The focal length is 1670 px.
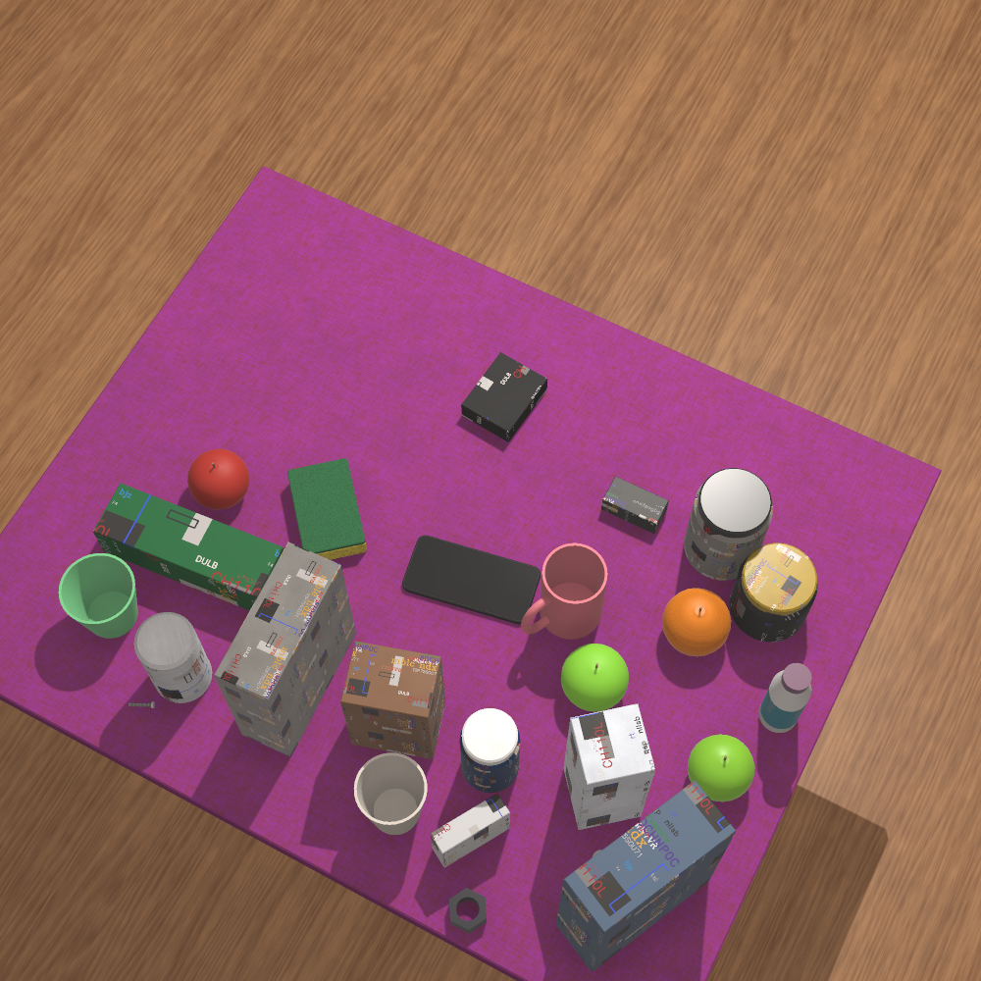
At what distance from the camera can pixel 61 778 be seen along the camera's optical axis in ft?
8.15

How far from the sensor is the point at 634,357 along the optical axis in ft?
6.77

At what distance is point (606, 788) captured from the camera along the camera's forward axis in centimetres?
167.4

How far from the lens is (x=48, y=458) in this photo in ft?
8.89

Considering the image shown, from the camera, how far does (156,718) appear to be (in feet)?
6.13

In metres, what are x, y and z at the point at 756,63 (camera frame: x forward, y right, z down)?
(3.045, 0.487, -0.781)

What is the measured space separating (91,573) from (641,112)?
1.53m

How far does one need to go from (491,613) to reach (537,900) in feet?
1.07

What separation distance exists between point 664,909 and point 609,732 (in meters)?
0.21

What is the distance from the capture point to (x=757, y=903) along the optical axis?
2402 millimetres

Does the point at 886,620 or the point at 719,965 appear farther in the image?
the point at 886,620

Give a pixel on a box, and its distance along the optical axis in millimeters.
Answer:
(393, 699), 1717 millimeters

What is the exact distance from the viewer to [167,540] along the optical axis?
6.216 ft

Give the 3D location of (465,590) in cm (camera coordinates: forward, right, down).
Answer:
(192.5, -2.9, 11.5)

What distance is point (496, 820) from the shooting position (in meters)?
1.75

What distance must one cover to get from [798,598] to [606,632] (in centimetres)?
22.5

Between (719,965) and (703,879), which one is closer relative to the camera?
(703,879)

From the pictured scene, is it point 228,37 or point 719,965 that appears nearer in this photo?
point 719,965
